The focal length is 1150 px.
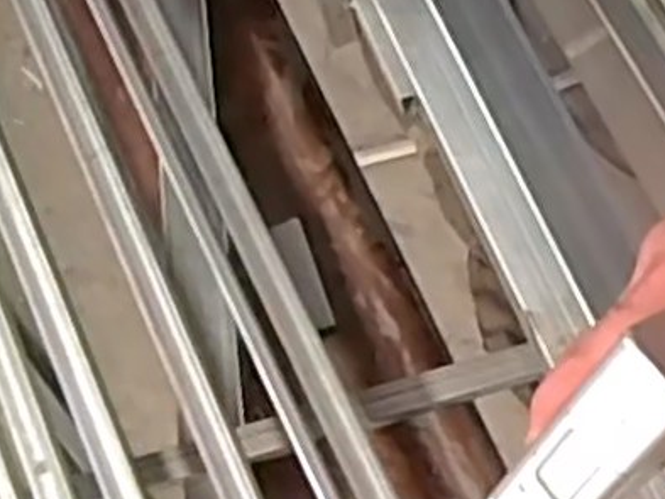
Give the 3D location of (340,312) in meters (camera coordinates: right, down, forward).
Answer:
(0.006, 0.040, 0.737)

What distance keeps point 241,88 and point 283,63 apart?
0.035m

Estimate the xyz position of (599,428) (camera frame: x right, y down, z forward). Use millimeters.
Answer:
(90, 60, 378)

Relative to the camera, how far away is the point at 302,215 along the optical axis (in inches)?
30.01

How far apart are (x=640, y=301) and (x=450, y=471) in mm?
314

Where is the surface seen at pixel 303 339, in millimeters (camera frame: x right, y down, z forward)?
(-15, 48, 621)

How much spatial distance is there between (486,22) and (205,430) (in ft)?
0.851

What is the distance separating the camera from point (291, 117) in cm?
79.2

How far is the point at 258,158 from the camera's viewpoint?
0.789m

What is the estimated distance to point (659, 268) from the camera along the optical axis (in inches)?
15.82

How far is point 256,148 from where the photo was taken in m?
0.794

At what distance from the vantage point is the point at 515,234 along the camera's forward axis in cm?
60.0

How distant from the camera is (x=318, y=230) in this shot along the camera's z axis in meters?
0.754

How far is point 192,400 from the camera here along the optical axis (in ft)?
2.020

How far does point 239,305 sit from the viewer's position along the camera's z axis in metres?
0.627
